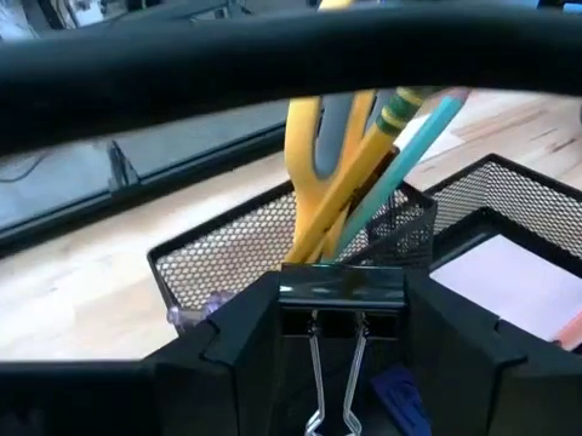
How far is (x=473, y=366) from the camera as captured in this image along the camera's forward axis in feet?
0.209

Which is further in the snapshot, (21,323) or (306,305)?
(21,323)

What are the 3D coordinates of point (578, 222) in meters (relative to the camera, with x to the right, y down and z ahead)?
(0.155, 0.002, 0.203)

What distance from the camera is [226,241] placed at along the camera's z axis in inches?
6.30

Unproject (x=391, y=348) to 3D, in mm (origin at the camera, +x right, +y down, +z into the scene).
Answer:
(49, 63, 187)

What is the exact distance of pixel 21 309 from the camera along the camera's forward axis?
28.9 centimetres

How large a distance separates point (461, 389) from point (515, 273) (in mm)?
178

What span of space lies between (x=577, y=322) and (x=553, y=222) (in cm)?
6.4

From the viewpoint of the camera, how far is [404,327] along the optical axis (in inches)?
3.70

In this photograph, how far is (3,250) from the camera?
1.106ft

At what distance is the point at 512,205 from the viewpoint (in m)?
0.238

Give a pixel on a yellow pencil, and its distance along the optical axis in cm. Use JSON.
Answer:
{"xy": [372, 139], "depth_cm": 9.9}

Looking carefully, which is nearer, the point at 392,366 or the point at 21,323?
the point at 392,366

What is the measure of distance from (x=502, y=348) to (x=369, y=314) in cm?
3.5

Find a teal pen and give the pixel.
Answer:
[433,121]

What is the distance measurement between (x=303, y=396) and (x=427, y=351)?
100 millimetres

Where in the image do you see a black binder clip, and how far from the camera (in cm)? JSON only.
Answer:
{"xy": [342, 291], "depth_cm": 9.4}

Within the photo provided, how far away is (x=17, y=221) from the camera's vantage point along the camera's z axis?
1.140 ft

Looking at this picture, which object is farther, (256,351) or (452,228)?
(452,228)

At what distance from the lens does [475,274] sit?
0.731 feet
